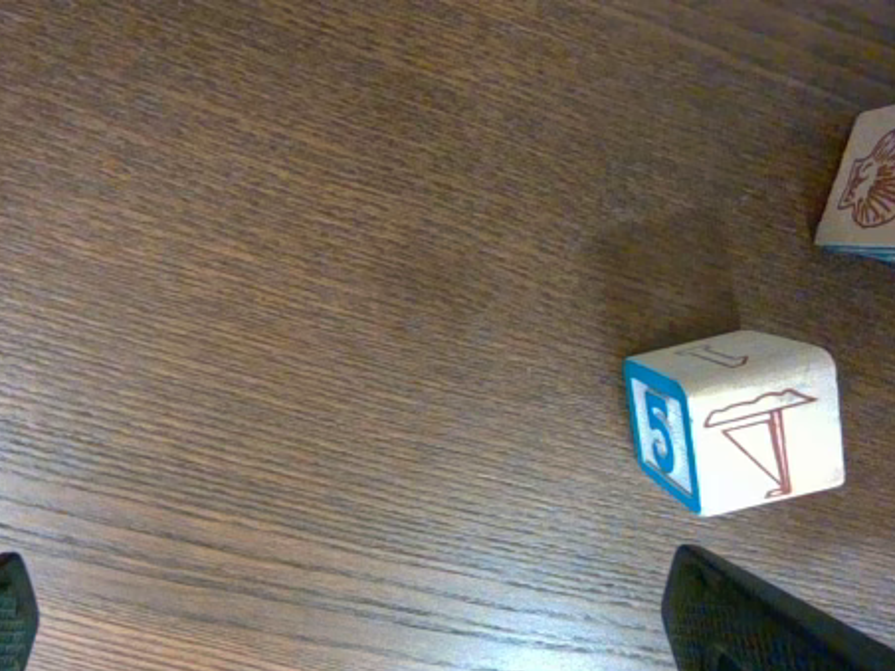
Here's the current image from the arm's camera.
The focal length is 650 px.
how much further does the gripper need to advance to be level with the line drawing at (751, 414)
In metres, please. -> About 0.040 m.
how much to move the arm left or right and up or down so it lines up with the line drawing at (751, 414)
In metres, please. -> Right by 0.081 m, then up by 0.005 m.
